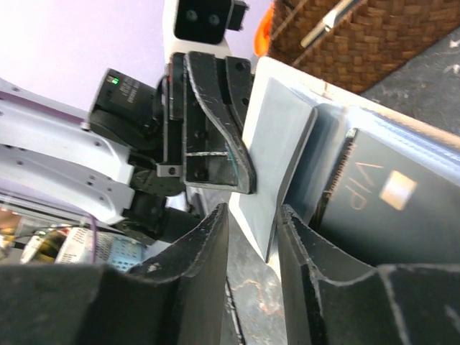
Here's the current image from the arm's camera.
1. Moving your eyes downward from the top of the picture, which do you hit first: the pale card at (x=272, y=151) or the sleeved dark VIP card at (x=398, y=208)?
the pale card
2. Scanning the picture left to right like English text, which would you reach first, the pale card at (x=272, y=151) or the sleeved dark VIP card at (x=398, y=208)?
the pale card
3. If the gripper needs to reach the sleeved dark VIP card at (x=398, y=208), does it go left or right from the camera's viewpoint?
right
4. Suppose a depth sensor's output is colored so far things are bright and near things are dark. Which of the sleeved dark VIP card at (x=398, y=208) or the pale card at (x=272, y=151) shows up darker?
the sleeved dark VIP card
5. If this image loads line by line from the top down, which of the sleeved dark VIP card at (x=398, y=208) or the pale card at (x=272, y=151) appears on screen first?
the pale card
